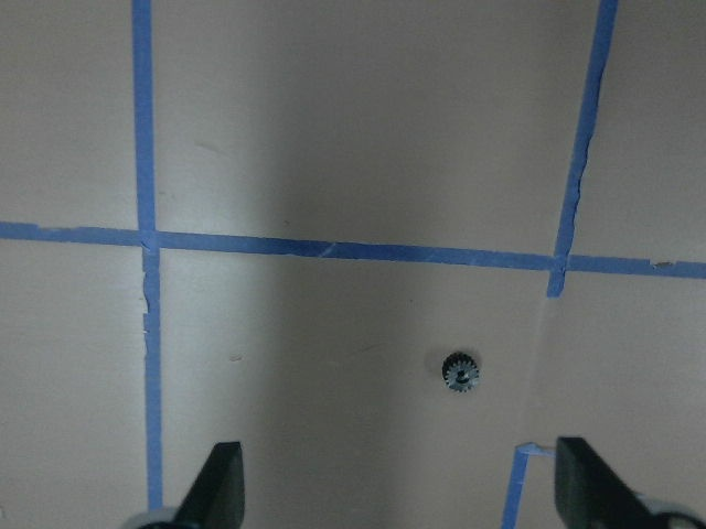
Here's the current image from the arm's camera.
Prompt: At what distance from the camera does the surface at (171, 453) appear in cm? Roughly is fine.
Response: 33

Prompt: Along the viewing direction, how far away is the surface at (329, 258) in cm? Roughly is fine.
Response: 30

Prompt: Distance from camera to the surface at (87, 94): does it exceed 50 cm? Return a boolean.
Response: false

Prompt: Find the distance between the surface at (232, 346) and the camera. Answer in cm. Roughly is fine.
Response: 31

Prompt: Where along the depth axis is the surface at (434, 209), counting from the camera in cm? Roughly is fine.
Response: 30

Prompt: Is the gap between the camera and the surface at (507, 485) smaller than 47 cm? Return a boolean.
Response: true

